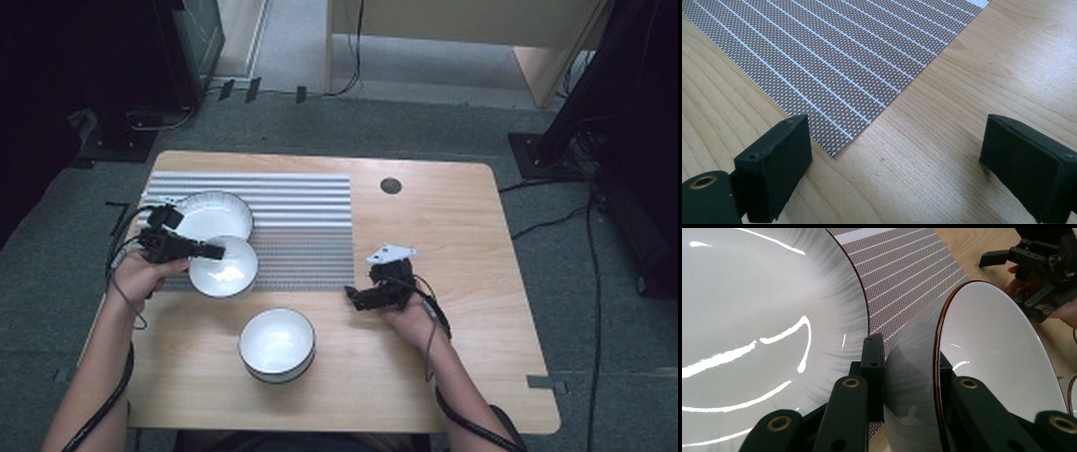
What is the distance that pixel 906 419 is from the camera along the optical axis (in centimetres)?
7.6

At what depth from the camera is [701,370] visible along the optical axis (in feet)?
0.374

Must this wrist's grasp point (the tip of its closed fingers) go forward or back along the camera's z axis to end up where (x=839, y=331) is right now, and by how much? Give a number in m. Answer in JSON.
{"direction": "forward", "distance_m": 0.039}

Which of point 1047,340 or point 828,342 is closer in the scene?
point 828,342

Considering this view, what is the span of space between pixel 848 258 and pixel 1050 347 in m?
0.410

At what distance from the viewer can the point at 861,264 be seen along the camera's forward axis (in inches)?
8.03

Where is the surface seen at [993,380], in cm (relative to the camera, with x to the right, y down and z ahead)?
(9.8, 3.5, 17.3)

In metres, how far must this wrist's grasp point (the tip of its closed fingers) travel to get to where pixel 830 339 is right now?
0.060

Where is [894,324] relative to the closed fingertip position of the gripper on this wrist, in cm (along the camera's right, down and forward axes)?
(0.5, -2.3, 8.7)

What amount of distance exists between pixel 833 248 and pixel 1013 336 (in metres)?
0.161

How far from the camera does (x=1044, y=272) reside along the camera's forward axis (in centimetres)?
28.7

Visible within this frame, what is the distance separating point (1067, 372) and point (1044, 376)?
30.4cm

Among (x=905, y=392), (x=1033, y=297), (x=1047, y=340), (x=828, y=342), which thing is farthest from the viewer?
(x=1047, y=340)

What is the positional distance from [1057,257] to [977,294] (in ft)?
0.815

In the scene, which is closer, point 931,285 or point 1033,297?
point 931,285

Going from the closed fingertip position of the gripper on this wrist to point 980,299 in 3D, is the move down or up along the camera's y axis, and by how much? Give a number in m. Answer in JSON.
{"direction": "up", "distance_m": 0.036}

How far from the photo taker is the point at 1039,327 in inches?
14.71

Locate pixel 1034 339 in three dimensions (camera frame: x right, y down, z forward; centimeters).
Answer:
(12.4, -0.1, 16.1)

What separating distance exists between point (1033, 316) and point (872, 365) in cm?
28.6

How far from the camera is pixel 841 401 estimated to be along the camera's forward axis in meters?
0.064

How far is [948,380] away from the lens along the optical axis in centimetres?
7.7

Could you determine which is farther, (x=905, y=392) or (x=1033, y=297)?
(x=1033, y=297)

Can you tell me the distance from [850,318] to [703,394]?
0.098 metres

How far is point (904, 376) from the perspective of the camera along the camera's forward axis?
0.082 metres

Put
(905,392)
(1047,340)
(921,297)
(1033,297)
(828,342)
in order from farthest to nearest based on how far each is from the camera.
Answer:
1. (1047,340)
2. (1033,297)
3. (921,297)
4. (828,342)
5. (905,392)

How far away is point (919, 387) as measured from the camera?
0.073 m

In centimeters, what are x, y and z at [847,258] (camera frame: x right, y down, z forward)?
(-2.5, -6.3, 15.6)
